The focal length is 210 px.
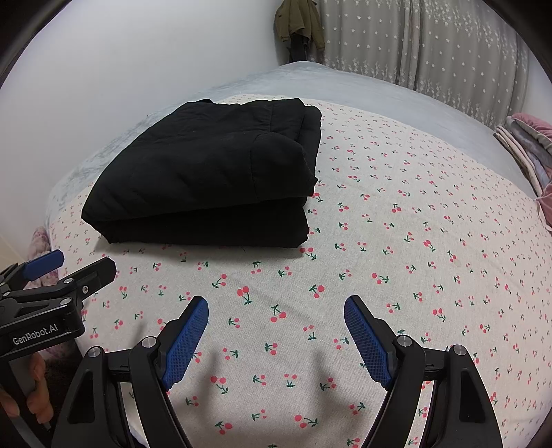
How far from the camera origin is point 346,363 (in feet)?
0.496

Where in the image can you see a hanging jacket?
[299, 24]

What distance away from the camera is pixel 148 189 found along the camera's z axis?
17.6cm

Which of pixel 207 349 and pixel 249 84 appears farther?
pixel 249 84

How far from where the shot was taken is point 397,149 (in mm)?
355

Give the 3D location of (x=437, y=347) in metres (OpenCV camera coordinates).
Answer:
(0.152, 0.102, 0.140)

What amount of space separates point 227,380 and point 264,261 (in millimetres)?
123

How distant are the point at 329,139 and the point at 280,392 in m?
0.416

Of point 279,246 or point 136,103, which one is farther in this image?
point 136,103

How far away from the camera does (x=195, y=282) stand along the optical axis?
0.699 feet

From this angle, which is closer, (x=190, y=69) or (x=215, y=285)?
(x=215, y=285)

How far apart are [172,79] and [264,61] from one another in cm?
93.8

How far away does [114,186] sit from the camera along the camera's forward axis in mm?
178

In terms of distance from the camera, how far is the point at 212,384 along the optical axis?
14.7cm

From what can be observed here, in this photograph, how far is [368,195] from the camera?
26.8 centimetres

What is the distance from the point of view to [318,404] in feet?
0.433

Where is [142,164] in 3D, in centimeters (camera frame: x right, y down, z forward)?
(-14.1, -8.0, 17.7)

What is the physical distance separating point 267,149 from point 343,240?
5.06 inches
